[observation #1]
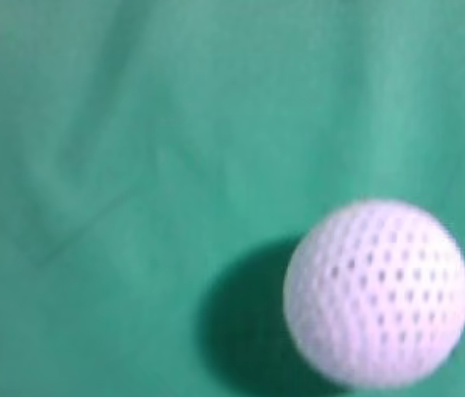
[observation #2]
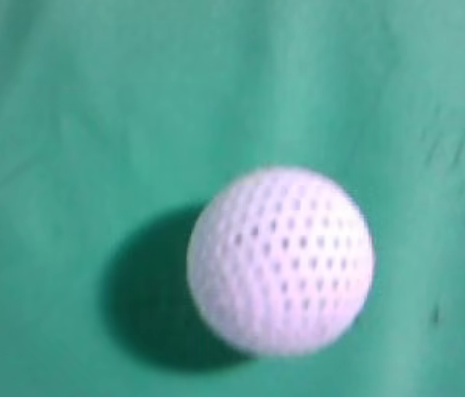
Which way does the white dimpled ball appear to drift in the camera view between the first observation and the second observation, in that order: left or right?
Left
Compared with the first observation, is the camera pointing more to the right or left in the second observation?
Right
